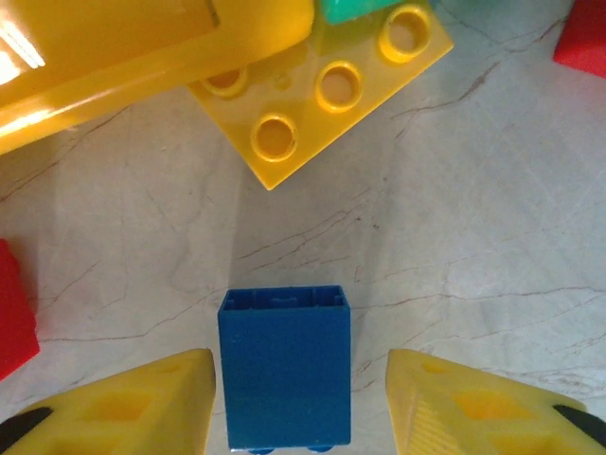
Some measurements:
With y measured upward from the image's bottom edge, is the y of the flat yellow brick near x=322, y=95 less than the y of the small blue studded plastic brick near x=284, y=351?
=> no
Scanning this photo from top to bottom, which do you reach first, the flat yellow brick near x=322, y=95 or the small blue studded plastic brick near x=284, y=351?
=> the flat yellow brick
